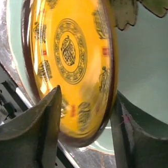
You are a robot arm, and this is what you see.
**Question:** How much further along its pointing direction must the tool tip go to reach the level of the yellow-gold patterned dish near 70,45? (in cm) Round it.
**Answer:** About 4 cm along the axis.

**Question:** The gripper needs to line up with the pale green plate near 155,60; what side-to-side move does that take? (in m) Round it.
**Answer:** Looks like 0.05 m to the right.

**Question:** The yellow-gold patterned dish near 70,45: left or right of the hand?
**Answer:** Left!

